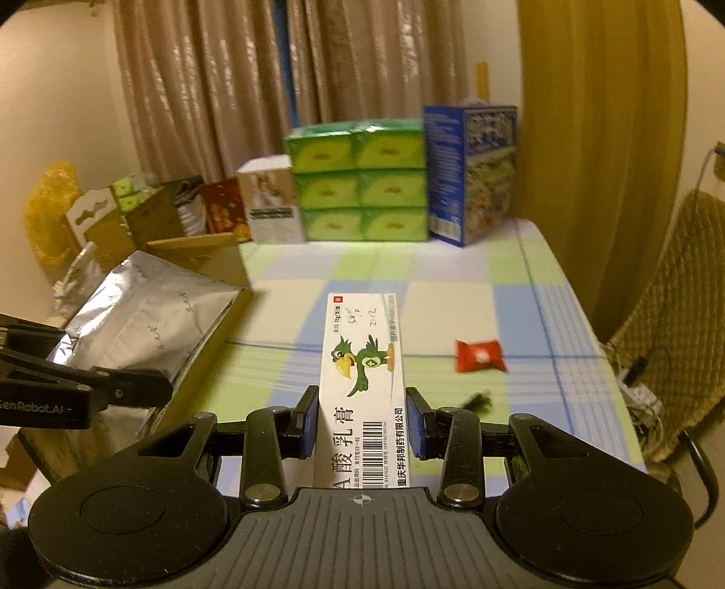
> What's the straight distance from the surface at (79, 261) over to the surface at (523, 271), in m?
1.372
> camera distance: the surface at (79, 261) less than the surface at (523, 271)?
No
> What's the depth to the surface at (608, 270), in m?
0.779
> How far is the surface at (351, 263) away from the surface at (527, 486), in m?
0.616
